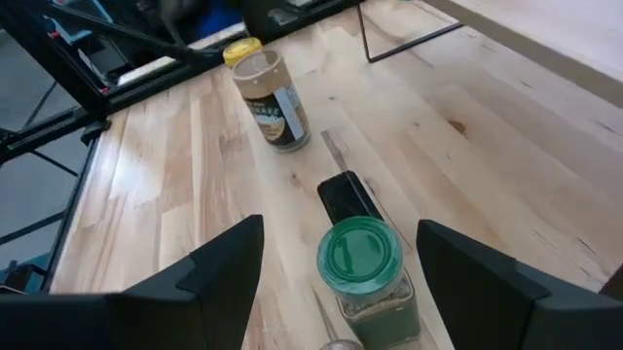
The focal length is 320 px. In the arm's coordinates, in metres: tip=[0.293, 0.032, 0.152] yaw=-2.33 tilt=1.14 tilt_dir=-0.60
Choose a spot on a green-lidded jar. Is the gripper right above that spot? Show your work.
Green-lidded jar: pixel (369, 267)
Going straight down, the gripper lands at: (376, 298)
Gap right in the picture ≈ -0.001 m
Gap up in the picture ≈ 0.013 m
Picture right, in the arm's axes = (cos(yaw), sin(yaw)) = (cos(-2.33), sin(-2.33)) = (-0.688, -0.725)
Picture up, in the arm's axes = (-sin(yaw), cos(yaw)) = (0.725, -0.688)
Move = gap right × picture right + gap up × picture up = -0.001 × (-0.688, -0.725) + 0.013 × (0.725, -0.688) = (0.010, -0.008) m
Target = tip + move = (0.293, 0.032) + (0.010, -0.008) = (0.303, 0.024) m
Distance to move = √(0.010² + (-0.008)²) = 0.013 m
Lined up (within 0.02 m)? 0.013 < 0.02, so yes
